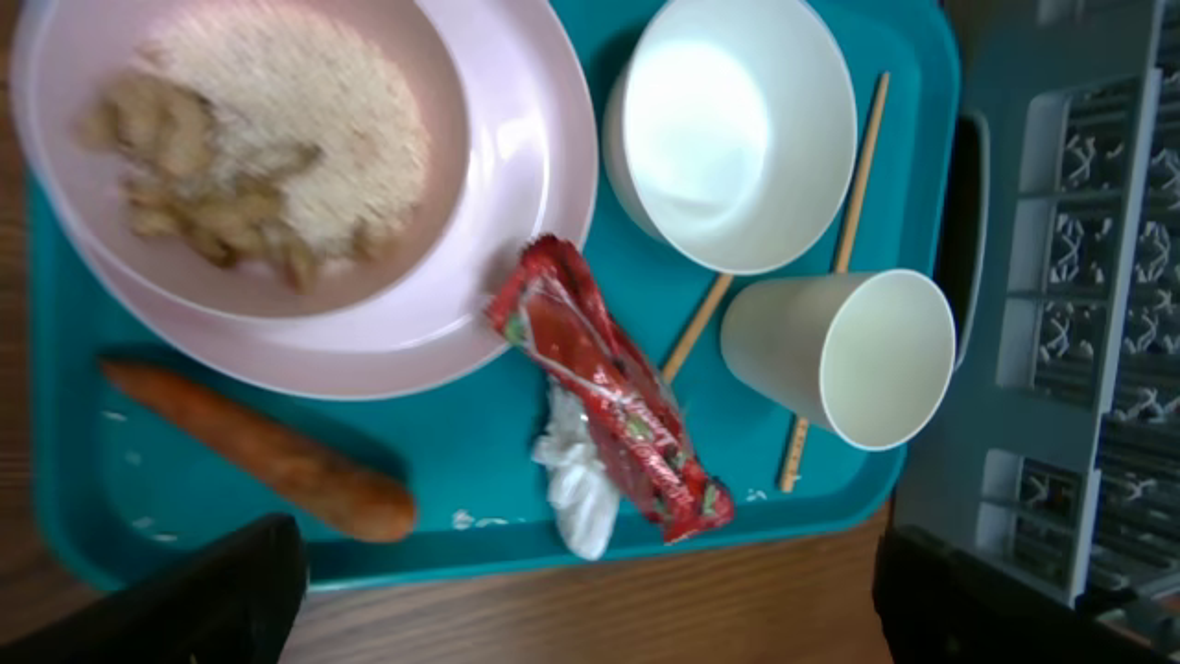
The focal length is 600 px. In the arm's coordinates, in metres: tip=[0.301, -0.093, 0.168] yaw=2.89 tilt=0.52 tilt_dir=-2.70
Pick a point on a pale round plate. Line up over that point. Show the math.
Pale round plate: at (402, 343)
Spot straight below the gripper: (429, 366)
Gap right in the image ≈ -0.008 m
Gap up in the image ≈ 0.008 m
Image right, in the arm's axes = (cos(yaw), sin(yaw)) = (cos(2.89), sin(2.89)) = (-0.969, 0.249)
Image up, in the arm's axes = (-sin(yaw), cos(yaw)) = (-0.249, -0.969)
Move = gap right × image right + gap up × image up = -0.008 × (-0.969, 0.249) + 0.008 × (-0.249, -0.969) = (0.006, -0.010) m
Goal = tip + move = (0.301, -0.093) + (0.006, -0.010) = (0.307, -0.103) m
Length of the move = √(0.006² + (-0.010)²) = 0.012 m
Lined up before the move (within 0.02 m)? 0.012 < 0.02, so yes
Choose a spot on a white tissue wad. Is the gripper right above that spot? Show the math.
White tissue wad: at (583, 495)
Spot straight below the gripper: (429, 366)
Gap right in the image ≈ 0.064 m
Gap up in the image ≈ -0.059 m
Image right, in the arm's axes = (cos(yaw), sin(yaw)) = (cos(2.89), sin(2.89)) = (-0.969, 0.249)
Image up, in the arm's axes = (-sin(yaw), cos(yaw)) = (-0.249, -0.969)
Move = gap right × image right + gap up × image up = 0.064 × (-0.969, 0.249) + (-0.059) × (-0.249, -0.969) = (-0.047, 0.073) m
Goal = tip + move = (0.301, -0.093) + (-0.047, 0.073) = (0.254, -0.020) m
Length of the move = √((-0.047)² + 0.073²) = 0.087 m
Lined up (within 0.02 m)? 0.087 ≥ 0.02, so no
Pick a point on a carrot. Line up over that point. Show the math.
Carrot: at (354, 498)
Spot straight below the gripper: (429, 366)
Gap right in the image ≈ -0.030 m
Gap up in the image ≈ -0.048 m
Image right, in the arm's axes = (cos(yaw), sin(yaw)) = (cos(2.89), sin(2.89)) = (-0.969, 0.249)
Image up, in the arm's axes = (-sin(yaw), cos(yaw)) = (-0.249, -0.969)
Move = gap right × image right + gap up × image up = -0.030 × (-0.969, 0.249) + (-0.048) × (-0.249, -0.969) = (0.041, 0.039) m
Goal = tip + move = (0.301, -0.093) + (0.041, 0.039) = (0.342, -0.054) m
Length of the move = √(0.041² + 0.039²) = 0.057 m
Lined up before the move (within 0.02 m)? 0.057 ≥ 0.02, so no
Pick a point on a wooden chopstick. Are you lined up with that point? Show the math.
Wooden chopstick: at (797, 441)
Spot straight below the gripper: (429, 366)
Gap right in the image ≈ 0.204 m
Gap up in the image ≈ -0.058 m
Image right, in the arm's axes = (cos(yaw), sin(yaw)) = (cos(2.89), sin(2.89)) = (-0.969, 0.249)
Image up, in the arm's axes = (-sin(yaw), cos(yaw)) = (-0.249, -0.969)
Move = gap right × image right + gap up × image up = 0.204 × (-0.969, 0.249) + (-0.058) × (-0.249, -0.969) = (-0.183, 0.107) m
Goal = tip + move = (0.301, -0.093) + (-0.183, 0.107) = (0.118, 0.014) m
Length of the move = √((-0.183)² + 0.107²) = 0.212 m
Lined up (within 0.02 m)? 0.212 ≥ 0.02, so no
